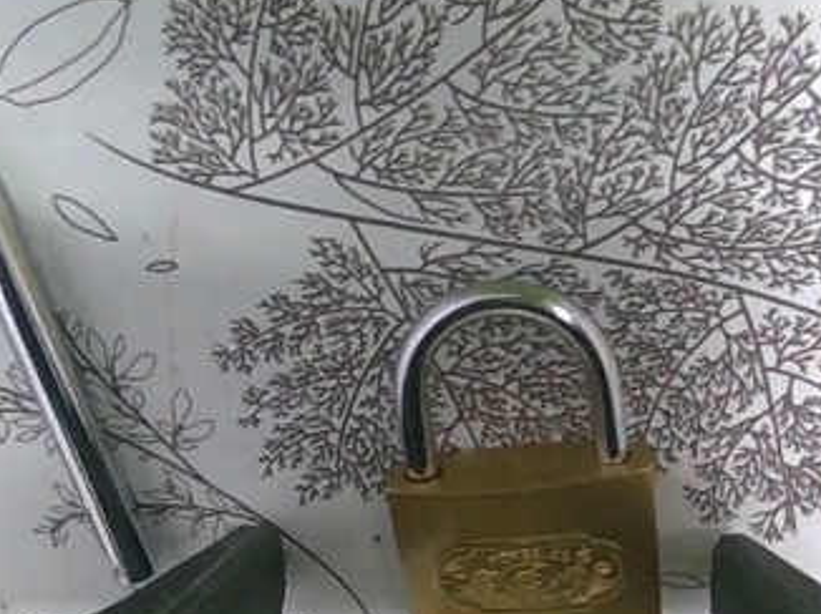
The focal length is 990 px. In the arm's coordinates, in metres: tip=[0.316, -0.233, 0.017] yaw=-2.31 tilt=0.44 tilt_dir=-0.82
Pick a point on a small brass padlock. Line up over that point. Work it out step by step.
Small brass padlock: at (530, 554)
Where the gripper would land: (492, 556)
Error right in the picture ≈ 0.005 m
Error up in the picture ≈ 0.005 m
Picture right, in the arm's axes = (cos(yaw), sin(yaw)) = (cos(-2.31), sin(-2.31)) = (-0.674, -0.739)
Picture up, in the arm's axes = (-sin(yaw), cos(yaw)) = (0.739, -0.674)
Move = error right · picture right + error up · picture up = 0.005 · (-0.674, -0.739) + 0.005 · (0.739, -0.674) = (0.000, -0.007) m
Target = tip + move = (0.316, -0.233) + (0.000, -0.007) = (0.316, -0.240) m
Length of the move = √(0.000² + (-0.007)²) = 0.007 m
Lined up before moving (within 0.02 m)? 0.007 < 0.02, so yes
